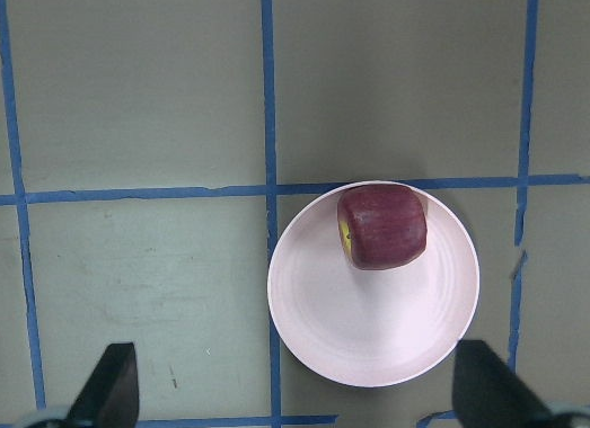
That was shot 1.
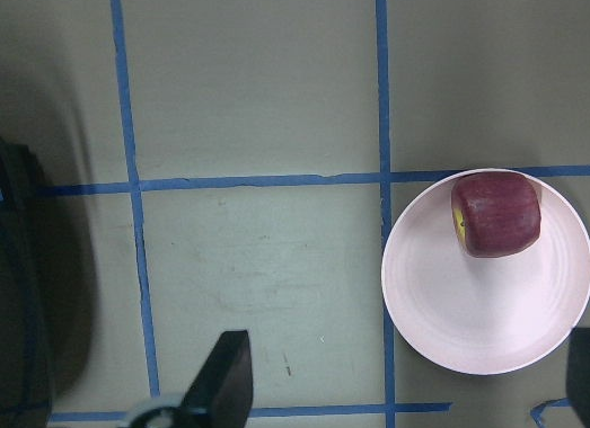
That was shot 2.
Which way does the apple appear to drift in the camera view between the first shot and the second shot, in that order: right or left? right
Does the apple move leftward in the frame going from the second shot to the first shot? yes
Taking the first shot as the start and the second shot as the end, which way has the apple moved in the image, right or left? right
